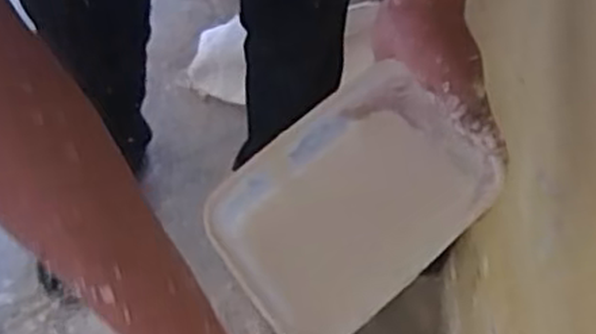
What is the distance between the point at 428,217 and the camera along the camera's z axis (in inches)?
19.28

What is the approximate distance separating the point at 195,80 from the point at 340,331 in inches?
33.80

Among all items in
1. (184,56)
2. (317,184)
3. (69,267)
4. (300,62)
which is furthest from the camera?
(184,56)

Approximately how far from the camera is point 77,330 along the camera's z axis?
41.84 inches

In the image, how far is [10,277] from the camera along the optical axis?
1116 mm

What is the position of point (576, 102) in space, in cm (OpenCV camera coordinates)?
(18.3, -4.3, 49.3)

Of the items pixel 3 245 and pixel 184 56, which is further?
pixel 184 56

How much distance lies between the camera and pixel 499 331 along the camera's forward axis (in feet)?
2.49

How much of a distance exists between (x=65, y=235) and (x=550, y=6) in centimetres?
37.4

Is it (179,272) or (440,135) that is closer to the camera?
(179,272)

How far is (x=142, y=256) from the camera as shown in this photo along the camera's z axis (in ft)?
1.43

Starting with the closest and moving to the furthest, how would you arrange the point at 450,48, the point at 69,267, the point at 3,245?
1. the point at 69,267
2. the point at 450,48
3. the point at 3,245

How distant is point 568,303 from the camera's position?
52.5 centimetres

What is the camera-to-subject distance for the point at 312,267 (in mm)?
485

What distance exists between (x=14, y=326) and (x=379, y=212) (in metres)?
0.79

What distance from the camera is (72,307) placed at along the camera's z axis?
1076mm

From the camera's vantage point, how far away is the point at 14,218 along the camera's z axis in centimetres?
39.9

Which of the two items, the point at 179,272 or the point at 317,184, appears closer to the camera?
the point at 179,272

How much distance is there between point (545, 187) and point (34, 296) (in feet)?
2.62

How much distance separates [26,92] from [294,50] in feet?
1.25

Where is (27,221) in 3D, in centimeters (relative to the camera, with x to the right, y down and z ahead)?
(-13.9, 2.8, 40.2)

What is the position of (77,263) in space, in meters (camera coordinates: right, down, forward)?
(-0.117, 0.051, 0.415)

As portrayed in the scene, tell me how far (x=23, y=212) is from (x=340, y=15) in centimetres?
51.4
